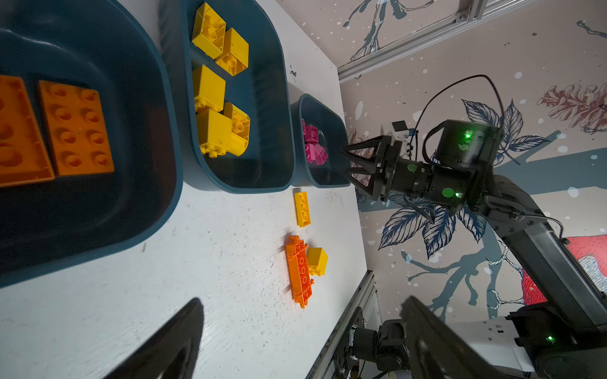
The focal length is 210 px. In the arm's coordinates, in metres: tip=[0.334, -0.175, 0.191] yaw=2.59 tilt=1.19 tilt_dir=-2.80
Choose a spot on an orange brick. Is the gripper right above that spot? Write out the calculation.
Orange brick: pixel (72, 104)
Going straight down, the gripper lands at: (123, 289)
Gap right in the image ~ -0.067 m
Gap up in the image ~ 0.124 m
Image right, in the arm's axes = (cos(yaw), sin(yaw)) = (cos(2.59), sin(2.59)) = (-0.852, 0.524)
Image up, in the arm's axes = (-sin(yaw), cos(yaw)) = (-0.524, -0.852)
Move = gap right * image right + gap up * image up = -0.067 * (-0.852, 0.524) + 0.124 * (-0.524, -0.852) = (-0.008, -0.141) m
New position = tip + move = (0.334, -0.175) + (-0.008, -0.141) = (0.326, -0.316) m
Length of the move = sqrt((-0.008)**2 + (-0.141)**2) = 0.141 m
Lined up (within 0.02 m)? 0.141 >= 0.02, so no
